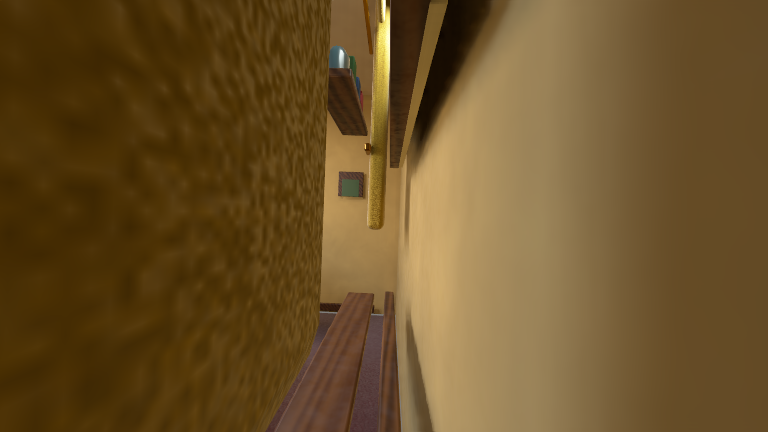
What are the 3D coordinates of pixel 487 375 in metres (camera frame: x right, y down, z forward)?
(0.138, 0.213, 0.359)

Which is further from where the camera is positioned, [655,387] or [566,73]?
[566,73]

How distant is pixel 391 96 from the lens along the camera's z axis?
2.313 ft

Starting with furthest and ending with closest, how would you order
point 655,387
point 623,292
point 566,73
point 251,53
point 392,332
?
point 392,332
point 566,73
point 623,292
point 655,387
point 251,53

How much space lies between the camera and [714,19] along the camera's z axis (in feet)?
0.386

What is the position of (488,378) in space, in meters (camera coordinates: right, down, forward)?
(0.138, 0.214, 0.355)

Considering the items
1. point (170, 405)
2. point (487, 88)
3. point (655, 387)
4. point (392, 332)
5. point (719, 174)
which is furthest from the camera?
point (392, 332)

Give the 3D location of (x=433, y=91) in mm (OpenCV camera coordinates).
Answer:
(175, -441, 953)

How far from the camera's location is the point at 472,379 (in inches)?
16.48

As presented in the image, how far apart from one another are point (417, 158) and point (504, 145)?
3.737 ft

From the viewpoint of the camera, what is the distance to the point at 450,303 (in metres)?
0.581

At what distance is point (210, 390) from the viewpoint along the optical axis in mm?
65

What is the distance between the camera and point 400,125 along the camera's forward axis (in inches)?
36.58

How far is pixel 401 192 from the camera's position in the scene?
11.054ft

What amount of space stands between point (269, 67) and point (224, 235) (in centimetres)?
5.8

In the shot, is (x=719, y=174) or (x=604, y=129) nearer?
(x=719, y=174)

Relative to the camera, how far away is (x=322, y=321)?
11.450 feet

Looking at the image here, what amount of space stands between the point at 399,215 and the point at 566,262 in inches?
139.28

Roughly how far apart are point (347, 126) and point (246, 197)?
1.698 m

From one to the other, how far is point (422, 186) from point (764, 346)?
1090 millimetres

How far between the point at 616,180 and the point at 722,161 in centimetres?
5.3

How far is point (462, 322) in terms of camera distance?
485 millimetres

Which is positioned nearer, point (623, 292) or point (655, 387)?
point (655, 387)
